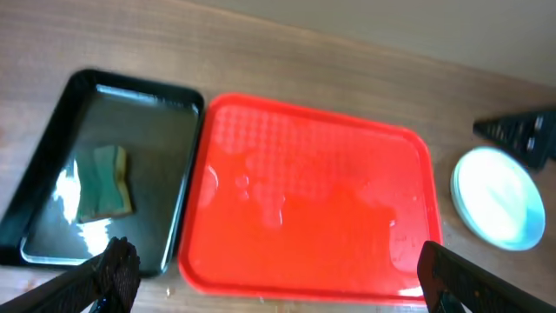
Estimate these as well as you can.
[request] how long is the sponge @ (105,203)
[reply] 92 millimetres
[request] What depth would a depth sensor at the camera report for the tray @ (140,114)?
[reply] 426 millimetres
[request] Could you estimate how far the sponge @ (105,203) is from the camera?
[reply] 352 millimetres
